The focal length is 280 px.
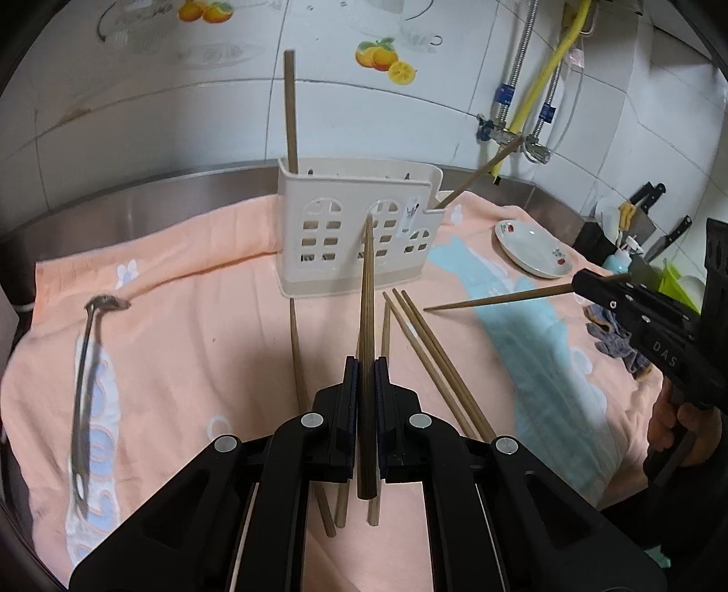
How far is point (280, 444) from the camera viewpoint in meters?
0.07

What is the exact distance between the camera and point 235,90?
230 millimetres

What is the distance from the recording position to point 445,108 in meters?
0.37

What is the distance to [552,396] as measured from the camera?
267 millimetres

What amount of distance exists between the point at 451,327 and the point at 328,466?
11.03 inches

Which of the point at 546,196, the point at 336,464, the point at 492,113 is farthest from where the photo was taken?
the point at 546,196

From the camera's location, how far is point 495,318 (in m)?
0.35

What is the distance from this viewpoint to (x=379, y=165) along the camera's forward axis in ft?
0.98

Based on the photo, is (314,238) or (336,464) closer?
(336,464)

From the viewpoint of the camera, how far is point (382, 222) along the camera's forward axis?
0.28 meters

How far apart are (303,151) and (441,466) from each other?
0.37m

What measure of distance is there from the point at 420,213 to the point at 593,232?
569mm

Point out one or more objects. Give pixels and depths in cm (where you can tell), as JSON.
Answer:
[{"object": "brown wooden chopstick", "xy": [366, 318], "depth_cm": 15.2}, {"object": "holder", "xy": [359, 228]}, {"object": "metal spoon", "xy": [79, 402]}, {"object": "towel", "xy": [191, 345], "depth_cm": 22.9}]

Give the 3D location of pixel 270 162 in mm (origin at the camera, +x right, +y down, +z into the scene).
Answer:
(-120, -164, 306)

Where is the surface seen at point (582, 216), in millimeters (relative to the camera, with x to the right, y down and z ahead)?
(529, -193, 518)

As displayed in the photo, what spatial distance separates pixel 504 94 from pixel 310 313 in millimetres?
480

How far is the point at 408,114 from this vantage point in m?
0.35

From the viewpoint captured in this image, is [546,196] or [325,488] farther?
[546,196]
